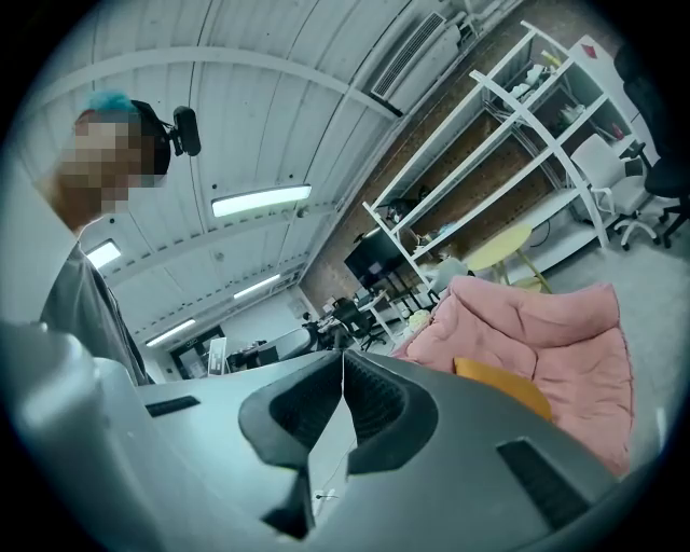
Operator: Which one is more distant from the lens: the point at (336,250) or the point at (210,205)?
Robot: the point at (336,250)
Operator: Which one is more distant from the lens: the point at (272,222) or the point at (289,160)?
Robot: the point at (272,222)
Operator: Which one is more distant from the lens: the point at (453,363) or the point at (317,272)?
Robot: the point at (317,272)
